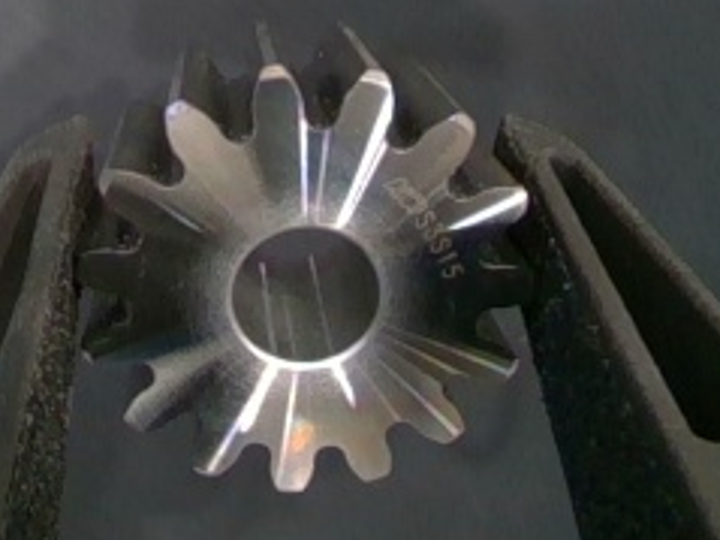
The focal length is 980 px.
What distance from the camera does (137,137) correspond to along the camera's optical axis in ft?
0.341

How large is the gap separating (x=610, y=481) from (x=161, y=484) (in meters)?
0.149

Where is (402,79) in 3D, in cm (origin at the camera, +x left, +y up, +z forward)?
(-0.4, 2.2, 11.3)

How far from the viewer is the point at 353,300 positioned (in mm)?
107

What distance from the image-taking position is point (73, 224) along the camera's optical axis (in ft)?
0.333

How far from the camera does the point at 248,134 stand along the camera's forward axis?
10.2 centimetres

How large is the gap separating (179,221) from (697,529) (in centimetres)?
5.4

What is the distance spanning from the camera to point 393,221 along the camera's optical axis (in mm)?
105

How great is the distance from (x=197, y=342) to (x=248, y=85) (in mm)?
29

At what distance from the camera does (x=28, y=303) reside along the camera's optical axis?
0.087 metres

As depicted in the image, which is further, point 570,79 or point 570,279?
point 570,79

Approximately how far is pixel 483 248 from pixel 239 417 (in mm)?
32

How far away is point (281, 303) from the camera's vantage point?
0.348 feet

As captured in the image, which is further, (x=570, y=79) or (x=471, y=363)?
(x=570, y=79)

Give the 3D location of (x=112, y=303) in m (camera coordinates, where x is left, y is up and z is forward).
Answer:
(0.027, -0.004, 0.104)

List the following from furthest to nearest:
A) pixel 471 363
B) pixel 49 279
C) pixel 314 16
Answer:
pixel 314 16
pixel 471 363
pixel 49 279

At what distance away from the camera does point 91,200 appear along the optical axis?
11.0 cm

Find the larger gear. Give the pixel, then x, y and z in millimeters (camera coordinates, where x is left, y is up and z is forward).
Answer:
(299, 291), at (7, -2, 106)
